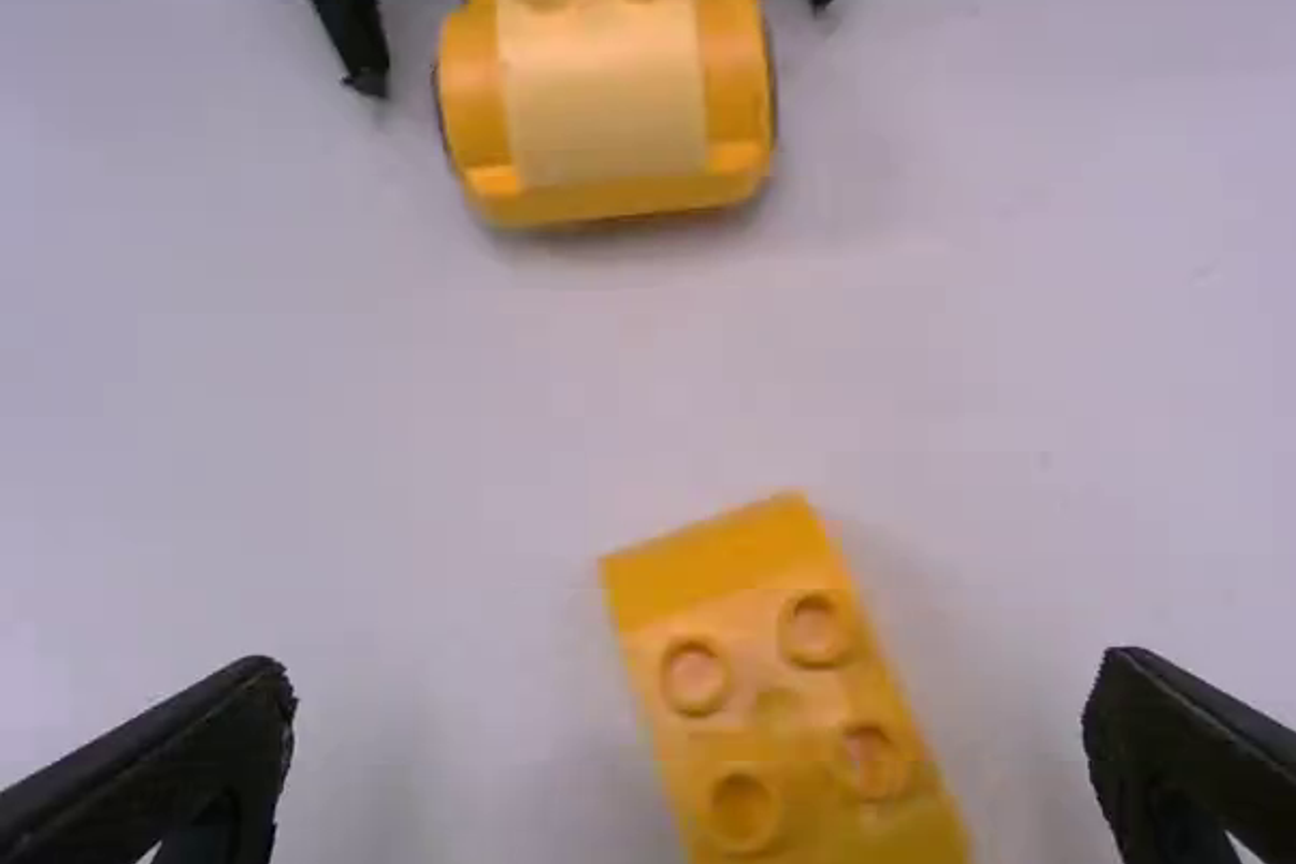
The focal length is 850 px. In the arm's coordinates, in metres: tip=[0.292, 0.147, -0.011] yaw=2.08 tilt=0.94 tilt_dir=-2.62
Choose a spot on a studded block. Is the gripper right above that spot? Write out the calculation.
Studded block: at (785, 729)
Going straight down, the gripper lands at: (698, 711)
Gap right in the picture ≈ 0.010 m
Gap up in the picture ≈ -0.002 m
Picture right, in the arm's axes = (cos(yaw), sin(yaw)) = (cos(2.08), sin(2.08)) = (-0.487, 0.873)
Picture up, in the arm's axes = (-sin(yaw), cos(yaw)) = (-0.873, -0.487)
Move = gap right × picture right + gap up × picture up = 0.010 × (-0.487, 0.873) + (-0.002) × (-0.873, -0.487) = (-0.003, 0.010) m
Goal = tip + move = (0.292, 0.147) + (-0.003, 0.010) = (0.289, 0.157) m
Length of the move = √((-0.003)² + 0.010²) = 0.010 m
Lined up (within 0.02 m)? 0.010 < 0.02, so yes
